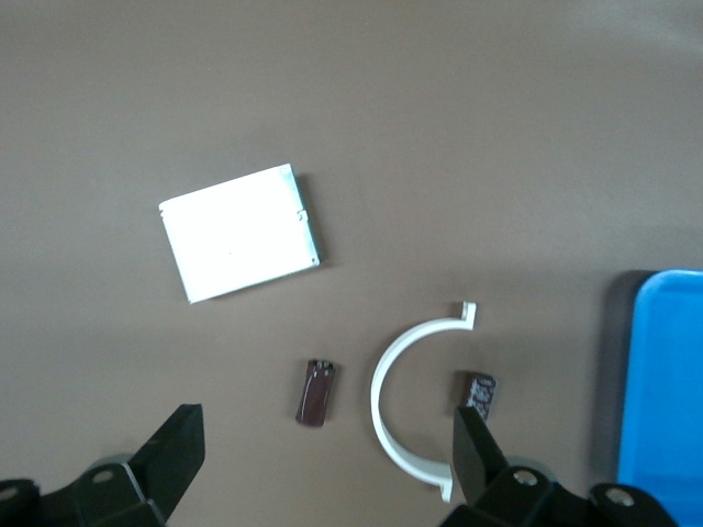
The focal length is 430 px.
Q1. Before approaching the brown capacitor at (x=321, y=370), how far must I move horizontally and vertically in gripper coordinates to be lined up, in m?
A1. left: 0.024 m / down: 0.062 m

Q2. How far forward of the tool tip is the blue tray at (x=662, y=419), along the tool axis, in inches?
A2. 10.3 in

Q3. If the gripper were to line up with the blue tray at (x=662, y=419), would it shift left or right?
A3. right

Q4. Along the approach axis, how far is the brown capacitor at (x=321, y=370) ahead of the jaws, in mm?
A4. 253 mm

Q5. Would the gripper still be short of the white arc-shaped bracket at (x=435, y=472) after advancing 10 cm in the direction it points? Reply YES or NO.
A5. YES

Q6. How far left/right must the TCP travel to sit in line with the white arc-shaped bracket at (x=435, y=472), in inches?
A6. right: 3.6 in

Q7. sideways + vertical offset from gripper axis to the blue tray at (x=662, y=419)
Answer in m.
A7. right: 0.327 m / down: 0.118 m

